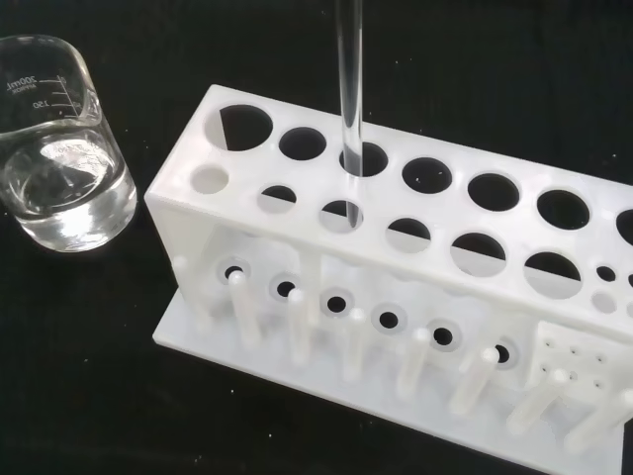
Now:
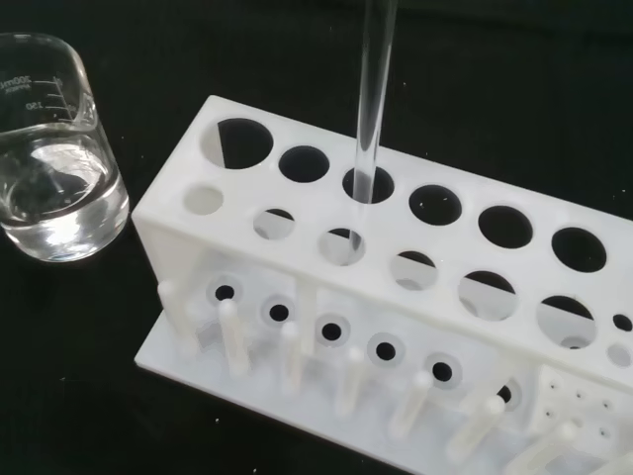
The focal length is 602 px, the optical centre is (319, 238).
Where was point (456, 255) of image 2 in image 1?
[448, 220]
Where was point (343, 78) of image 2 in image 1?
[335, 64]
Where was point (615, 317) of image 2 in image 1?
[599, 268]
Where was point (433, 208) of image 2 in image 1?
[428, 181]
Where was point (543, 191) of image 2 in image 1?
[533, 161]
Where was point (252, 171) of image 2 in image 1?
[254, 152]
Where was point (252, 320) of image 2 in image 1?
[261, 297]
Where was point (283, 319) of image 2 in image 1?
[289, 291]
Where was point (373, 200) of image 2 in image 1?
[365, 172]
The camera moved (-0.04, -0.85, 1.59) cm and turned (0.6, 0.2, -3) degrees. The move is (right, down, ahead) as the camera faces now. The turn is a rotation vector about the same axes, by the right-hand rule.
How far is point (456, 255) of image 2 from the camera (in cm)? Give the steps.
Match in image 1: (448, 220)
Lens distortion: small
Corrected for the turn = (448, 220) rotated by (-0.6, -0.2, 3) degrees = (446, 233)
Shift in y = 233 − 255 = -22 px
Pixels from centre = 233 − 238 = -5 px
Depth = (focal length × move down − pixels from centre × move ahead) ÷ shift = (602 × (-0.85) − (-5) × 1.59) ÷ (-22) = (-511.7 − (-7.95)) ÷ (-22) = -503.75 ÷ (-22) = 22.9 cm
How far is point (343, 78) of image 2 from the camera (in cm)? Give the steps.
Match in image 1: (335, 64)
Lens distortion: small
Corrected for the turn = (335, 64) rotated by (-0.6, -0.2, 3) degrees = (342, 72)
Shift in y = 72 − 78 = -6 px, too small to triangulate
Depth ≈ 41.1 cm
